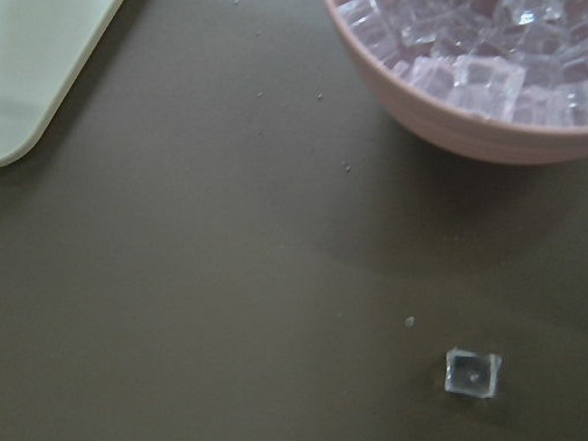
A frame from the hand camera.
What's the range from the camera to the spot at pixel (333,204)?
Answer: about 12.5 inches
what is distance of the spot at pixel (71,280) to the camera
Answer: about 12.4 inches
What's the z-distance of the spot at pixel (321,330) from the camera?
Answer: about 11.3 inches
